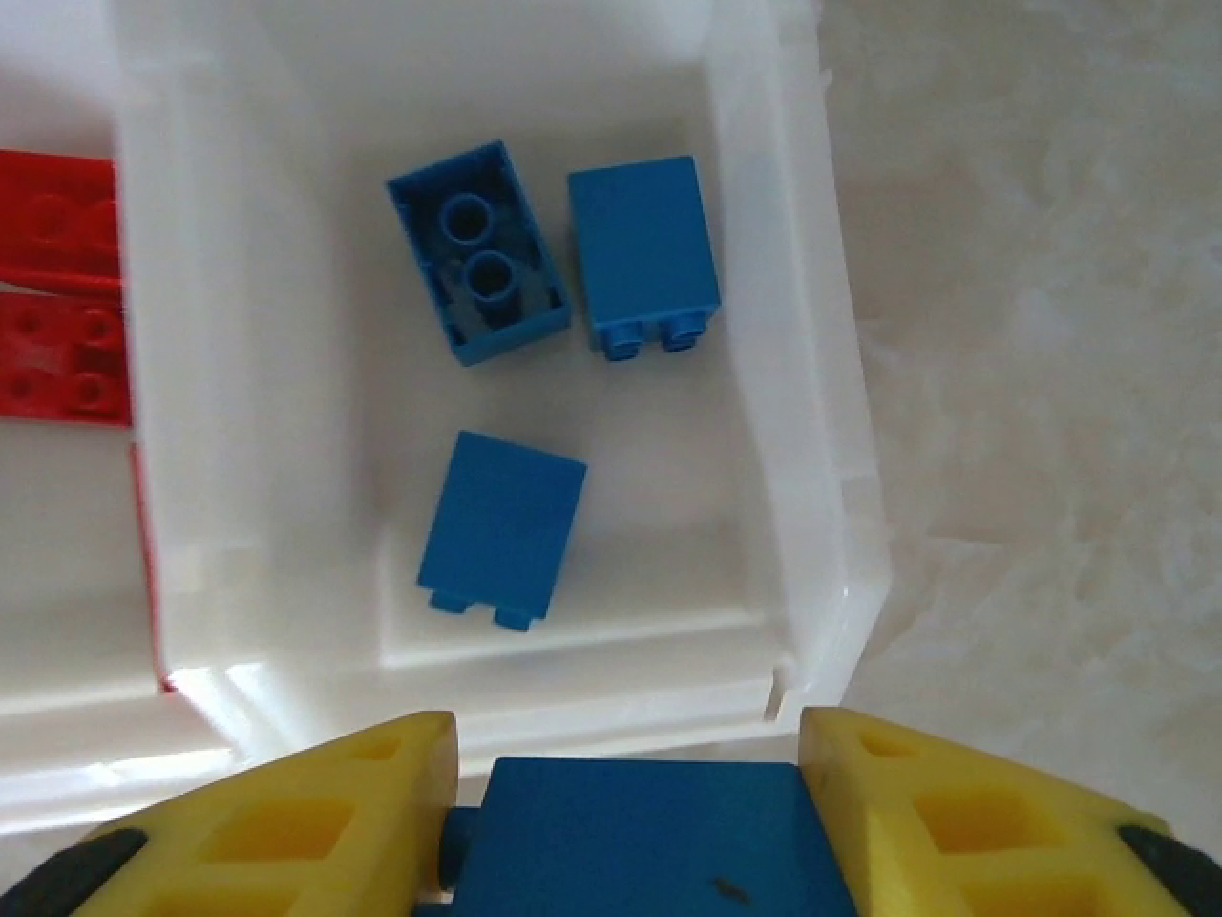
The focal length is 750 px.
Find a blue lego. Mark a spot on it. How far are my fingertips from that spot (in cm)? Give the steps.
Where the fingertips would meet: at (616, 750), depth ≈ 9.3 cm
Blue lego: at (638, 214), depth ≈ 18.3 cm
Forward = object depth - fingertip depth = 18.3 - 9.3 = 9.0 cm
Right of the fingertips ≈ 0.6 cm
Down from the fingertips ≈ -9.7 cm
Distance = √(forward² + right² + down²) = √(9.0² + 0.6² + (-9.7)²) = 13.2 cm
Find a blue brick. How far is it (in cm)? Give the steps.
Pixel: (493, 553)
Opposite edges: (480, 603), (523, 448)
Apparent size = √((523 - 480)² + (603 - 448)²) = 161 px
Actual size ≈ 3.8 cm
Distance from the camera = focal length · actual size / apparent size = 750 · 3.8 / 161 = 17.7 cm
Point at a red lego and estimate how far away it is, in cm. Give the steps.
Pixel: (58, 199)
Opposite edges: (60, 157), (60, 293)
Apparent size = 293 - 157 = 136 px
Actual size ≈ 3.4 cm
Distance from the camera = focal length · actual size / apparent size = 750 · 3.4 / 136 = 18.8 cm
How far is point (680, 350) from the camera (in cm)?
20.9
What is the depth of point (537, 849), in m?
0.073
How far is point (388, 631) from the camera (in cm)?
20.1
